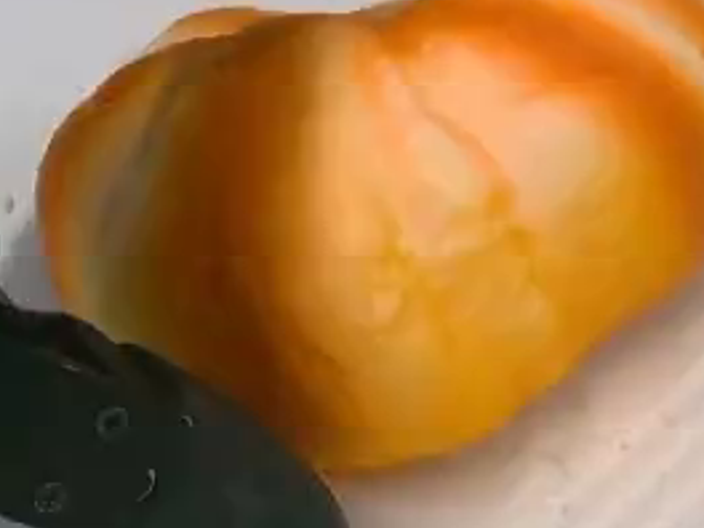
What's the camera depth reading for point (649,417) in mm? Roughly is fine.
Answer: 145
Is the bread near (422,201) at less than 200 millimetres from the camera?
Answer: yep
Looking at this photo, what's the depth of point (446,465) in mm? Roughly is fine.
Answer: 148
Nearer to camera: point (313,204), or point (700,358)?
Answer: point (313,204)
How far are the bread near (422,201) and point (649,417) from each other in mm? Roughly is fine.
Answer: 44
What's the straight distance from point (700,358) over to point (505,372) in mm? Roughly is fine.
Answer: 30
